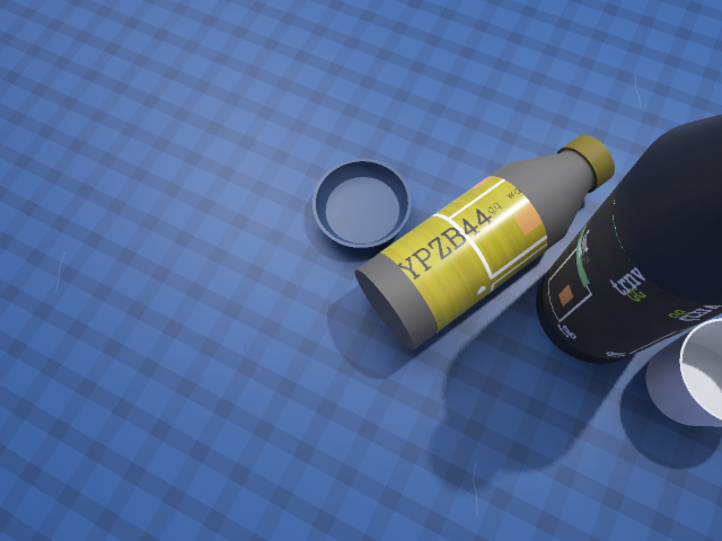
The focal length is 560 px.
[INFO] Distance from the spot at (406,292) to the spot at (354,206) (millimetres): 88
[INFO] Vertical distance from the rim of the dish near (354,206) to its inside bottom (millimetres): 10
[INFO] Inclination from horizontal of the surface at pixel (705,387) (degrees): 0
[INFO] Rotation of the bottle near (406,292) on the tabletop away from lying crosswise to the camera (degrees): 36
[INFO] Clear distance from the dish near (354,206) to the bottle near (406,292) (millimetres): 10
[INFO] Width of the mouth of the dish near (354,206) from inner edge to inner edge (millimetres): 54
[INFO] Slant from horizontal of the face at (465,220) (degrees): 17
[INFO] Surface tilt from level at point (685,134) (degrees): 65
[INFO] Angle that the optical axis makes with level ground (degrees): 70
